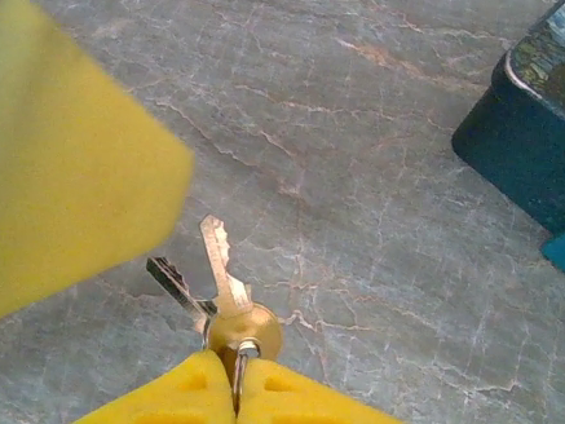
Question: the depth at the box (cm)? Roughly is fine.
Answer: 23 cm

Question: what depth is the key seen at (219, 266) at
I need it in cm. Roughly is fine.
Answer: 11 cm

